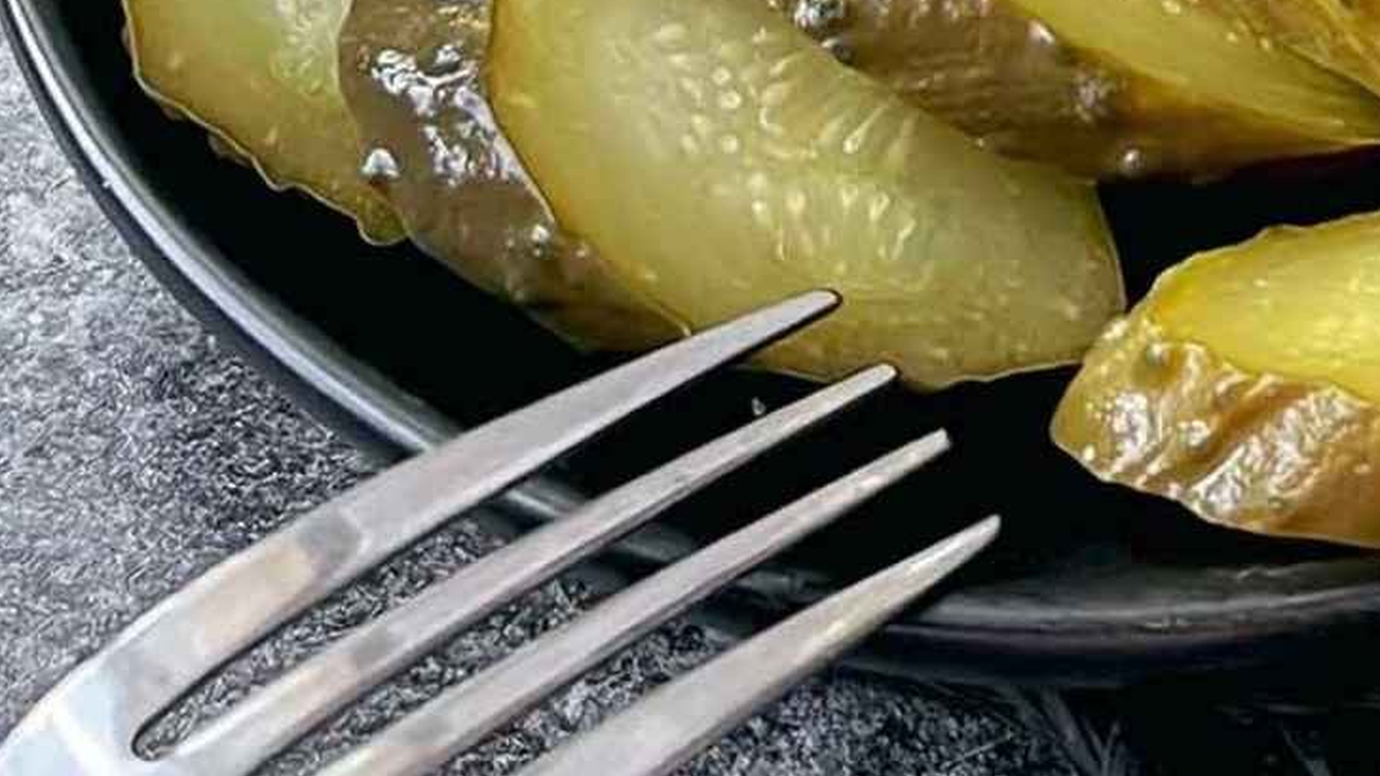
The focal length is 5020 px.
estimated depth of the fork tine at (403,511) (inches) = 12.6
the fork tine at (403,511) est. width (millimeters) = 5
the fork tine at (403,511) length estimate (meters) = 0.052
